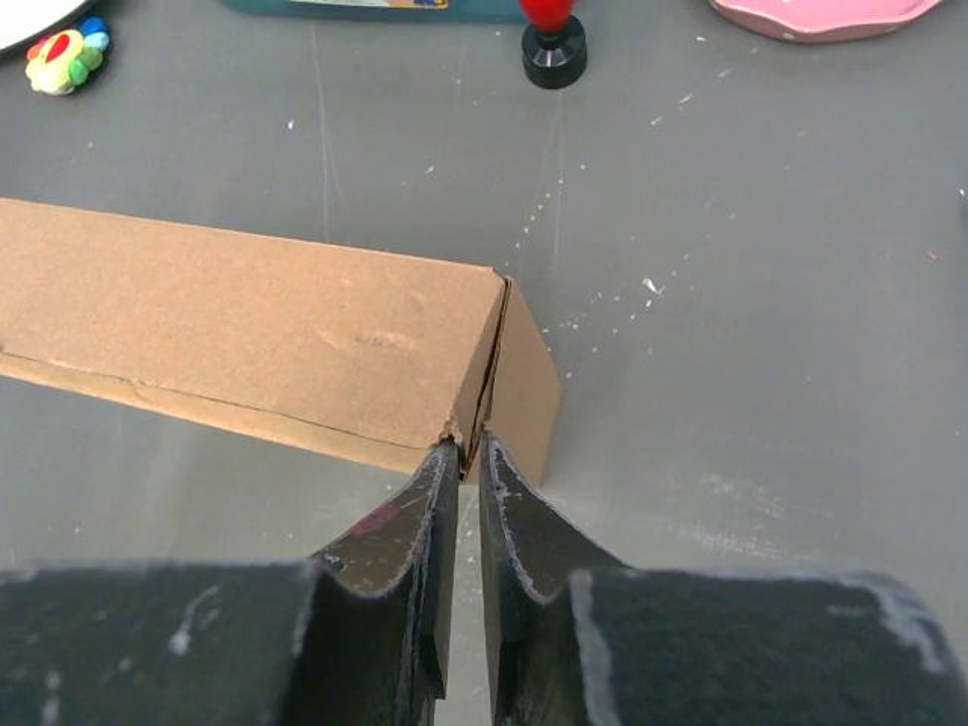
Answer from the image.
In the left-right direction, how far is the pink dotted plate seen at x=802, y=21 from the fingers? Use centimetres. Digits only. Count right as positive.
18.9
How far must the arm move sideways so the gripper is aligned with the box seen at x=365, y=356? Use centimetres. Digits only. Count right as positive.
-2.8
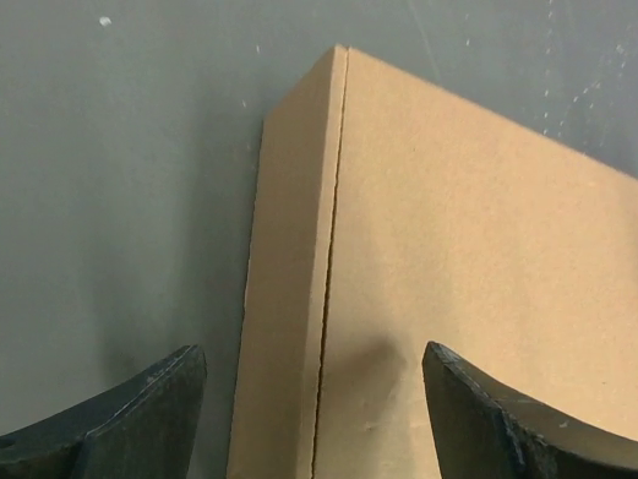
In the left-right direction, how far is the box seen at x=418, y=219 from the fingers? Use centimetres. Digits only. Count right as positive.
3.6
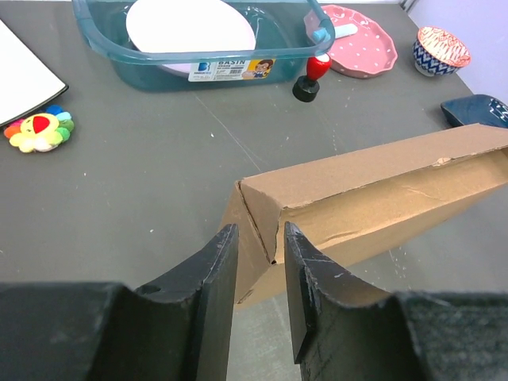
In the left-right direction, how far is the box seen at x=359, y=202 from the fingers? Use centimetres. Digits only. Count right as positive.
6.8
